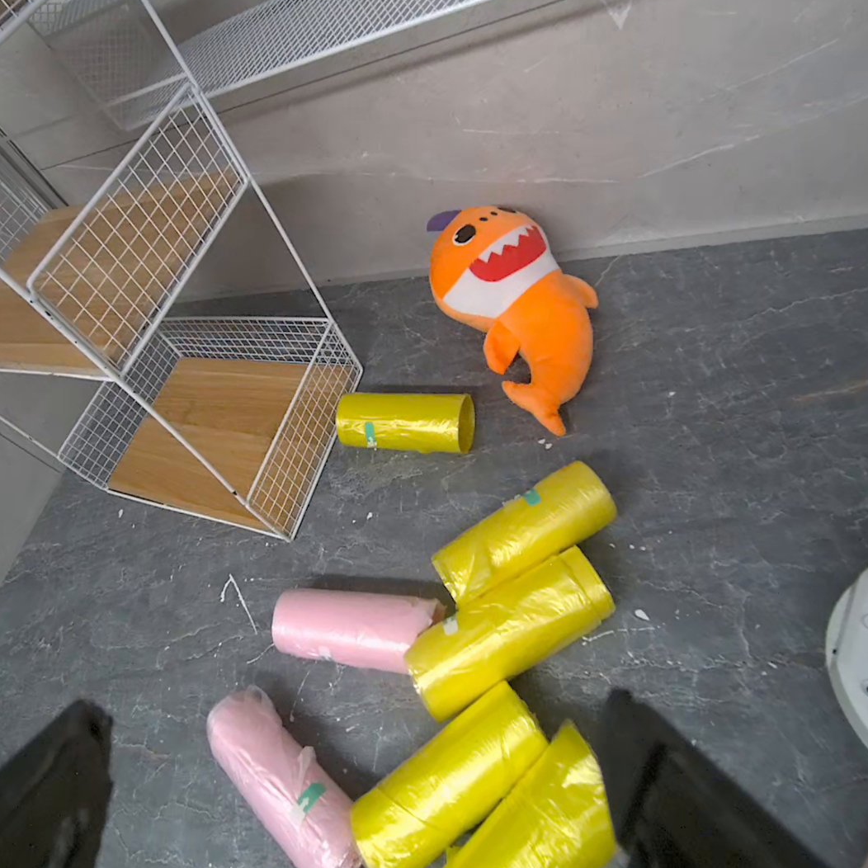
<question>Would at least one of these be false in the camera view: 'the pink roll near column 276, row 773 is left of the gripper', 'the gripper is right of the pink roll near column 276, row 773'?</question>
<answer>no</answer>
<question>Wedging a spacer between the pink roll near column 276, row 773 and the yellow roll near column 431, row 801, should it be placed just left or right of the pink roll near column 276, row 773 in the image?</question>
<answer>right</answer>
